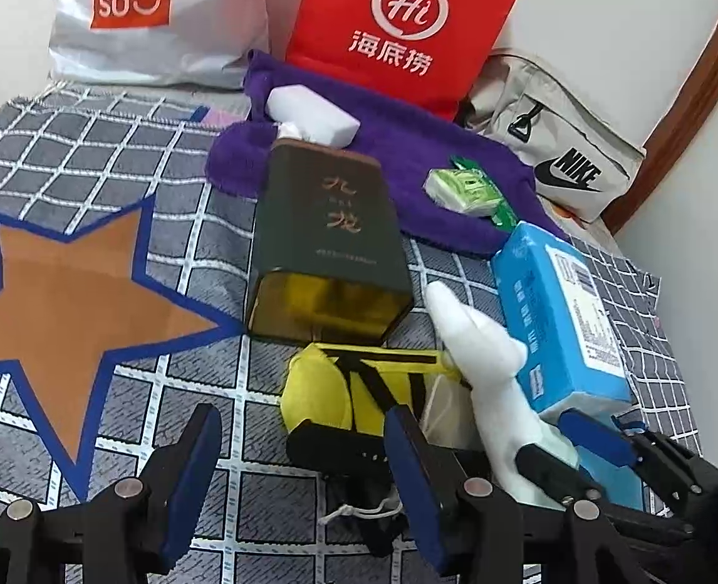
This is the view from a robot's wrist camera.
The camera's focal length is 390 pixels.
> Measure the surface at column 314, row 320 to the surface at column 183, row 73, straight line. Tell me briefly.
That's roughly 305mm.
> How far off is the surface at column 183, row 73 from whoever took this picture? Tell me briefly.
316mm, roughly.
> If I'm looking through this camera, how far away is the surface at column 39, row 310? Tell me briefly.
Roughly 158mm from the viewpoint.
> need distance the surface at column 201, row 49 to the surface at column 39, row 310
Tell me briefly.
roughly 293mm
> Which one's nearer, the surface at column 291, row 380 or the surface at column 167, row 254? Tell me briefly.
The surface at column 291, row 380, by the look of it.
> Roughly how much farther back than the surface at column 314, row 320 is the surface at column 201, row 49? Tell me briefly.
The gap is 104mm.
